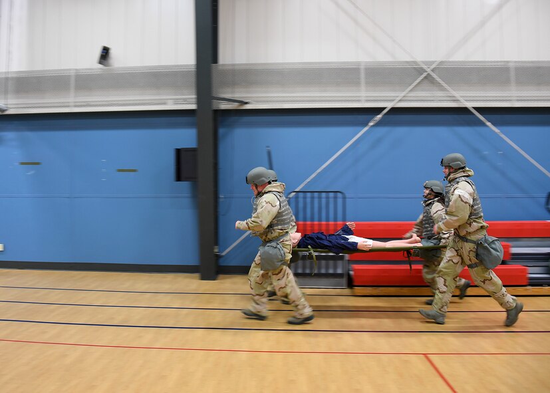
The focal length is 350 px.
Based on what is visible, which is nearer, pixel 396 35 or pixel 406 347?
pixel 406 347

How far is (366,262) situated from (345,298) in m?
1.09

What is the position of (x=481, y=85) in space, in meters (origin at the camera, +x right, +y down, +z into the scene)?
(3.83, -2.06, 6.51)

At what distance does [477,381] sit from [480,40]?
622 centimetres

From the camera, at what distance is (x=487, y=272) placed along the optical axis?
409 cm

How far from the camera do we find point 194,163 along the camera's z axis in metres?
6.58

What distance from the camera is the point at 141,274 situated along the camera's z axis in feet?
22.3

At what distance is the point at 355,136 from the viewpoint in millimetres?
6723

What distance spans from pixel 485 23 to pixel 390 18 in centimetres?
177

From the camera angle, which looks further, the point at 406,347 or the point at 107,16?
the point at 107,16

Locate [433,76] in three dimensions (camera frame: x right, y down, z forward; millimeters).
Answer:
(2952, -2223, 6512)

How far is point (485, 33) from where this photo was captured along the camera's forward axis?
262 inches

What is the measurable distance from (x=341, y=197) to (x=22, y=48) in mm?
7158

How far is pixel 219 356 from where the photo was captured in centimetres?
347

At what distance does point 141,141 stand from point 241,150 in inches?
79.0

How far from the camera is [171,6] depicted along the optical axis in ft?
22.6

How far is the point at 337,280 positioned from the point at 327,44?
4430 millimetres

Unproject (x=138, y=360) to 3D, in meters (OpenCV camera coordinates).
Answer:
(-1.32, 1.59, 3.39)

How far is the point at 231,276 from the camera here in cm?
673

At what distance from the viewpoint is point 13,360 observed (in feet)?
11.2
